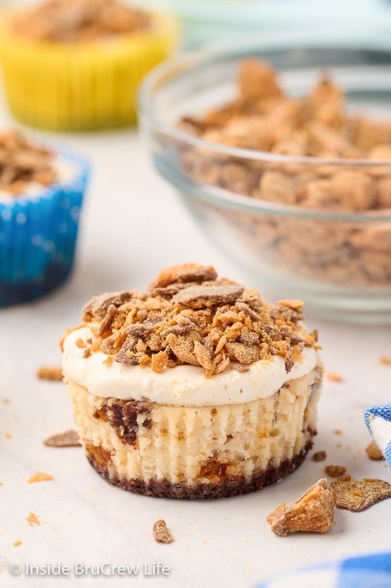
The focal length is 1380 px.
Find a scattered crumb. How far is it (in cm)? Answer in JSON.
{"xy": [305, 512], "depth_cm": 35.4}
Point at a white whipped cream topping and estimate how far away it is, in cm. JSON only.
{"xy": [178, 378], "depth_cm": 36.0}
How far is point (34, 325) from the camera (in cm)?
48.0
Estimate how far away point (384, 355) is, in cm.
45.3
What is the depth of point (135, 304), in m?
0.384
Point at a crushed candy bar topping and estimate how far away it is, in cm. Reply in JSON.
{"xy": [195, 324], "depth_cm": 37.1}
